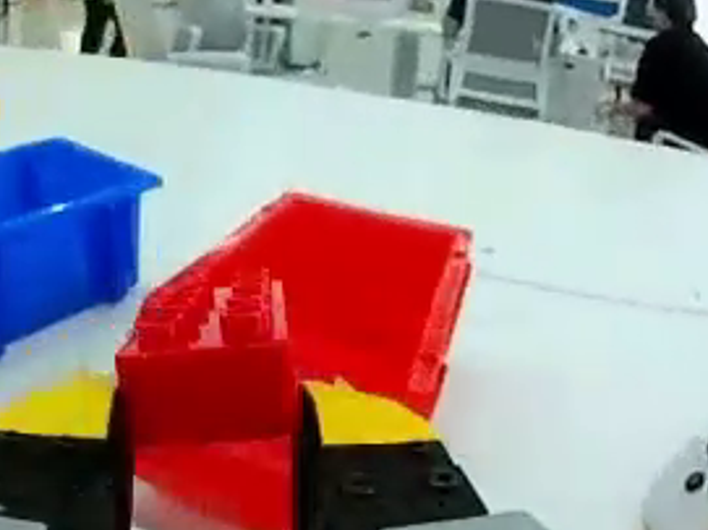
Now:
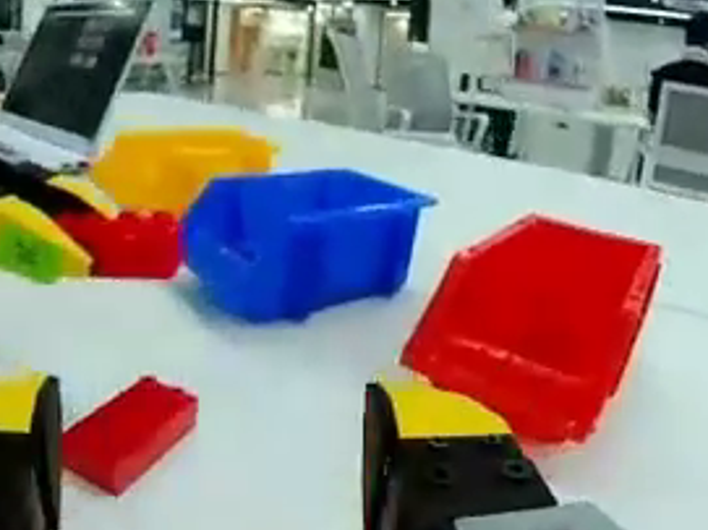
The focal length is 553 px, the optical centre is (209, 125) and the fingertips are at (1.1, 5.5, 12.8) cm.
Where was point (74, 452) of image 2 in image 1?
out of view
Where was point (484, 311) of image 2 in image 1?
[221, 334]
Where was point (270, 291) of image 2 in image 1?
out of view
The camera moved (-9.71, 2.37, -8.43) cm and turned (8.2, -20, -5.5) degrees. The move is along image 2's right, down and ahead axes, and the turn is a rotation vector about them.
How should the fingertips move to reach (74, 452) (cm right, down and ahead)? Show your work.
Match in image 1: out of view, so can't triangulate
Depth: about 19.5 cm
Right of the camera: about -5.6 cm
Down from the camera: about 13.6 cm
Offset = (right, down, depth) - fingertips = (-5.6, 13.6, 19.5) - (1.1, 5.5, 12.8) = (-6.7, 8.1, 6.7) cm
Between the fingers? no
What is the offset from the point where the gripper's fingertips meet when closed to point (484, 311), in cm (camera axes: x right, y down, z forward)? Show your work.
Match in image 1: (221, 334)
Lens distortion: too large to triangulate
Depth: about 30.6 cm
Right of the camera: about 17.5 cm
Down from the camera: about 11.9 cm
Offset = (right, down, depth) - fingertips = (17.5, 11.9, 30.6) - (1.1, 5.5, 12.8) = (16.4, 6.4, 17.8) cm
Between the fingers? no
